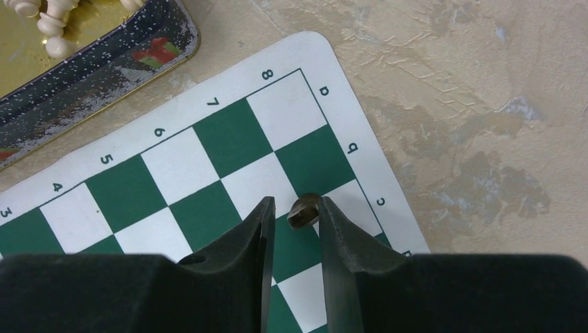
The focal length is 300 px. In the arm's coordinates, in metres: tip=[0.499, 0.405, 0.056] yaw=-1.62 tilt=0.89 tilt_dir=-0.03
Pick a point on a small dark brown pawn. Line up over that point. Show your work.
Small dark brown pawn: pixel (303, 215)
Going straight down, the gripper lands at: (298, 196)
Offset right in the picture ≈ 0.002 m
Offset up in the picture ≈ -0.009 m
Picture right, in the arm's axes = (cos(yaw), sin(yaw)) = (cos(-1.62), sin(-1.62)) = (-0.049, -0.999)
Picture up, in the arm's axes = (-sin(yaw), cos(yaw)) = (0.999, -0.049)
Move = offset right * picture right + offset up * picture up = 0.002 * (-0.049, -0.999) + (-0.009) * (0.999, -0.049) = (-0.009, -0.002) m
New position = tip + move = (0.499, 0.405) + (-0.009, -0.002) = (0.490, 0.403) m
Length of the move = sqrt((-0.009)^2 + (-0.002)^2) = 0.009 m
Lined up before the move (within 0.02 m)? 0.009 < 0.02, so yes
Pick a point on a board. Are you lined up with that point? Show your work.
Board: pixel (264, 133)
Going straight down, the gripper lands at: (298, 196)
Offset right in the picture ≈ -0.021 m
Offset up in the picture ≈ 0.038 m
Picture right, in the arm's axes = (cos(yaw), sin(yaw)) = (cos(-1.62), sin(-1.62)) = (-0.049, -0.999)
Picture up, in the arm's axes = (-sin(yaw), cos(yaw)) = (0.999, -0.049)
Move = offset right * picture right + offset up * picture up = -0.021 * (-0.049, -0.999) + 0.038 * (0.999, -0.049) = (0.039, 0.019) m
New position = tip + move = (0.499, 0.405) + (0.039, 0.019) = (0.538, 0.424) m
Length of the move = sqrt(0.039^2 + 0.019^2) = 0.043 m
Lined up (within 0.02 m)? 0.043 >= 0.02, so no
